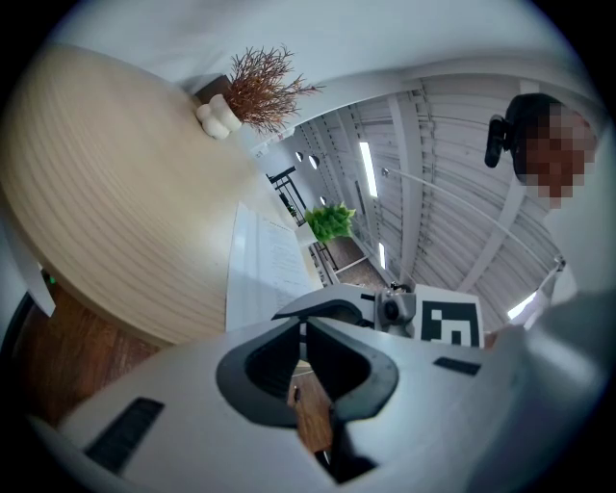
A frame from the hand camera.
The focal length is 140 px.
nearer to lens (the spot at pixel <361, 242> / the spot at pixel <420, 269>): The spot at pixel <420, 269>.
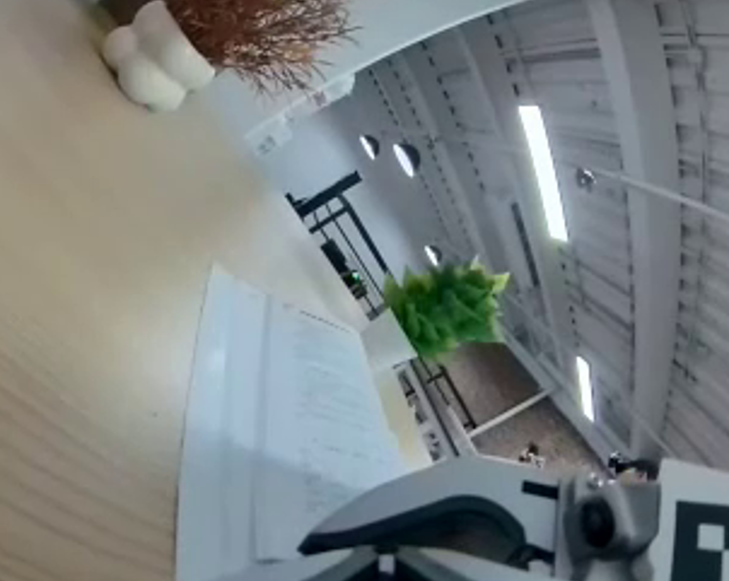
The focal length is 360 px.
nearer to lens (the spot at pixel <232, 454> / the spot at pixel <469, 51>): The spot at pixel <232, 454>.
